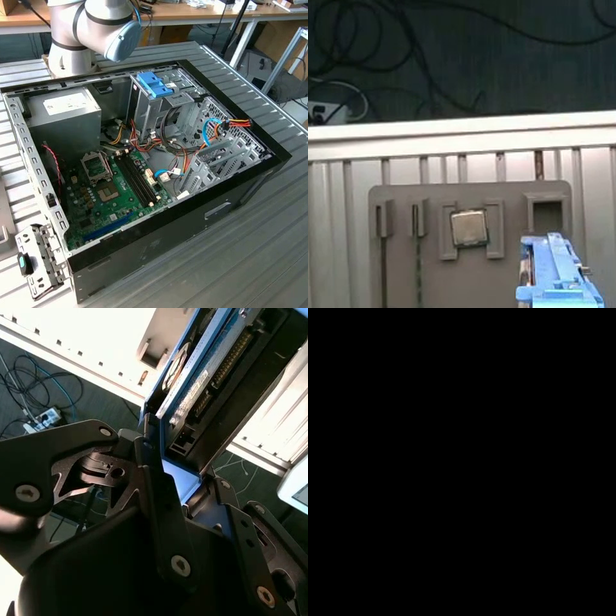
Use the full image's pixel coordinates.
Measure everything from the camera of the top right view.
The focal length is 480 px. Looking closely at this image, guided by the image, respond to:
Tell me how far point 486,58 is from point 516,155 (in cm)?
88.3

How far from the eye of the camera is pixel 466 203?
48.7 cm

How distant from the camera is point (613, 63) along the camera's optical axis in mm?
1307

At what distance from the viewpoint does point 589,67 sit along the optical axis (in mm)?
1312

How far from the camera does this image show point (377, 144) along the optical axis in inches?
20.13

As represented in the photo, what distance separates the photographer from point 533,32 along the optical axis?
1329mm

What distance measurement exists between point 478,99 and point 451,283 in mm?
893

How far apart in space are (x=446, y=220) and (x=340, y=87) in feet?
3.217

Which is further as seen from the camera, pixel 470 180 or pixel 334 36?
pixel 334 36

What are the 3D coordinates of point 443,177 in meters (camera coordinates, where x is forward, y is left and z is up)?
(0.503, 0.018, -0.024)

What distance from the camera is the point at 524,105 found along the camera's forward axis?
1323 mm

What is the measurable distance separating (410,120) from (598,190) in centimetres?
92.0

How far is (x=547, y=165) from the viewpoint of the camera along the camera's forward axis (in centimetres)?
49.3

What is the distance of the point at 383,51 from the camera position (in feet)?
4.490

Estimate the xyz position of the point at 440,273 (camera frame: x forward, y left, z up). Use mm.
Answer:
(492, 21, -121)

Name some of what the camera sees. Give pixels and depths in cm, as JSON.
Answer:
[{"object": "processor chip", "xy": [467, 227], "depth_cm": 47.9}]

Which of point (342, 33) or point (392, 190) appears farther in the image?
point (342, 33)

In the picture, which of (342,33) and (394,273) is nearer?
(394,273)
